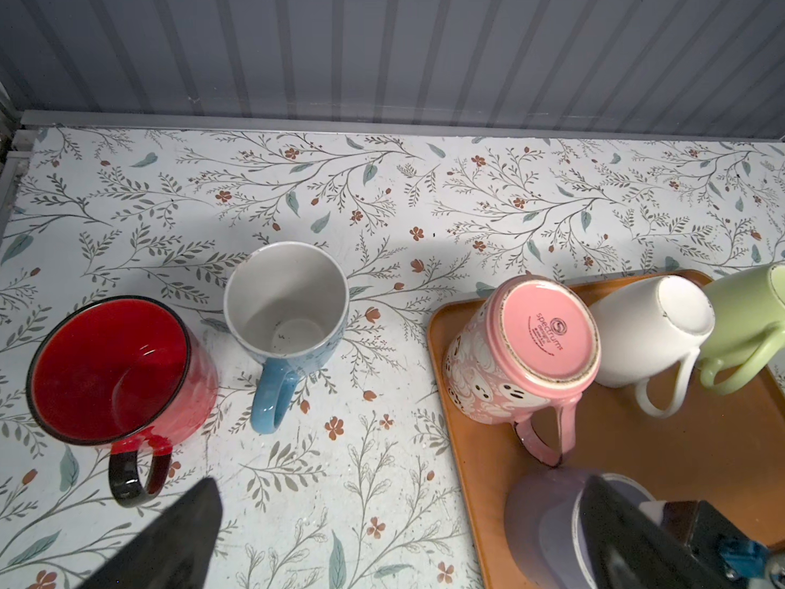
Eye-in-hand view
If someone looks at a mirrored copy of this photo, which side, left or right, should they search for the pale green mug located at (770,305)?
left
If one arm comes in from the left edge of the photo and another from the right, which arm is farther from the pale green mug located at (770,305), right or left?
left
